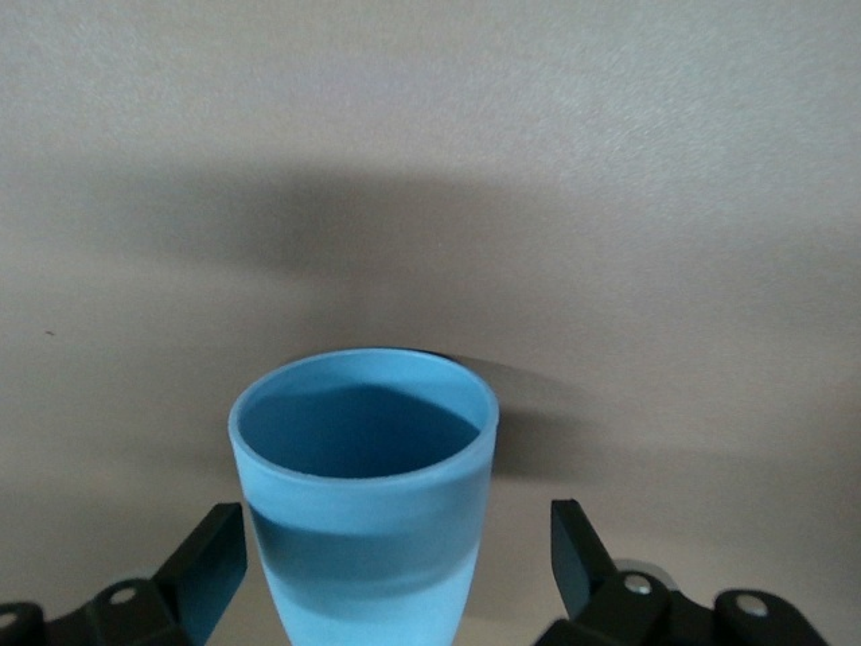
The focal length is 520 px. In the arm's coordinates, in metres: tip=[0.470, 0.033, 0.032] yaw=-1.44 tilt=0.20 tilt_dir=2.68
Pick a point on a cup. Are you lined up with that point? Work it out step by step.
Cup: at (363, 499)
Where the gripper would land: (399, 514)
Error right in the picture: about -0.004 m
Error up in the picture: about 0.026 m
Picture right, in the arm's axes = (cos(yaw), sin(yaw)) = (cos(-1.44), sin(-1.44)) = (0.130, -0.991)
Picture up, in the arm's axes = (-sin(yaw), cos(yaw)) = (0.991, 0.130)
Move = error right * picture right + error up * picture up = -0.004 * (0.130, -0.991) + 0.026 * (0.991, 0.130) = (0.025, 0.007) m
New position = tip + move = (0.470, 0.033) + (0.025, 0.007) = (0.495, 0.040) m
Length of the move = sqrt(0.025^2 + 0.007^2) = 0.026 m
Lined up (within 0.02 m)? 0.026 >= 0.02, so no
